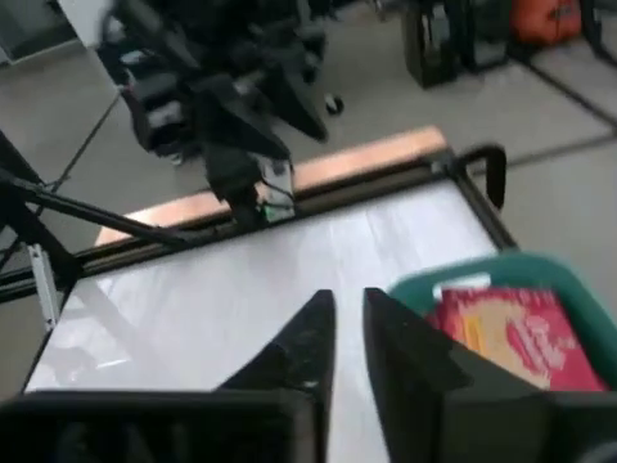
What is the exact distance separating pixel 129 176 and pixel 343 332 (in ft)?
9.14

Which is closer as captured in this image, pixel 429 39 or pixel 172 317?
pixel 172 317

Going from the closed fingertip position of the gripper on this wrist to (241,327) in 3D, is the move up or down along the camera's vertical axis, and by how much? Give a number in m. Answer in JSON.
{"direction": "down", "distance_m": 0.118}

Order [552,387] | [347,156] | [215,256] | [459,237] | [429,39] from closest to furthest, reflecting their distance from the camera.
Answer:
1. [552,387]
2. [459,237]
3. [215,256]
4. [347,156]
5. [429,39]

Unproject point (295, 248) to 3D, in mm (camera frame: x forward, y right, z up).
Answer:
(685, -23, -29)

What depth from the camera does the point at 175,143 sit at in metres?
0.32

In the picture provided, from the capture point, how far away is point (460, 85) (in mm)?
2610

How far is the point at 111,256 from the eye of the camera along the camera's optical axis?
0.79 metres

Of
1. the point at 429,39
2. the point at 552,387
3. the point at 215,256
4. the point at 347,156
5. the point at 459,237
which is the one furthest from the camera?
the point at 429,39

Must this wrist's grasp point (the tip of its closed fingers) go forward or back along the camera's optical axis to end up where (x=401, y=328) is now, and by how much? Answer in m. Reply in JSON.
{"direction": "back", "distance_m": 0.029}

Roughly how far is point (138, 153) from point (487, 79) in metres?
2.53

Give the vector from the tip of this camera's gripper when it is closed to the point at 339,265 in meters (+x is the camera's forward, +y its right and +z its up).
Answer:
(0.520, 0.038, -0.032)

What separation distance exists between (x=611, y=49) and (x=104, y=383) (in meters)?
2.97

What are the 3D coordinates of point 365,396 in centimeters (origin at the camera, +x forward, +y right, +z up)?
(47.1, 6.5, -18.8)

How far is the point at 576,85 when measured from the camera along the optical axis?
226.7cm

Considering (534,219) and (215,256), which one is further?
(534,219)

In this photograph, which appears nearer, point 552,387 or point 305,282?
point 552,387

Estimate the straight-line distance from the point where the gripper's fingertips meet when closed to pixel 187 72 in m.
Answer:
0.25

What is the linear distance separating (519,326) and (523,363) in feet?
0.14

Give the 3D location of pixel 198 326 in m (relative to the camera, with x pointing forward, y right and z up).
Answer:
(0.616, -0.164, -0.141)

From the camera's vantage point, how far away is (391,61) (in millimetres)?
3183

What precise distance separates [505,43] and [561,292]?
8.986ft

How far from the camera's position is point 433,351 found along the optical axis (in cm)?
7.0

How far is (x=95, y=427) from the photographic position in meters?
0.04

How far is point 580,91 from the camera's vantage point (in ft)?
7.27

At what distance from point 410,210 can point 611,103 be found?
2.02 metres

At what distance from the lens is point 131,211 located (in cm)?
258.4
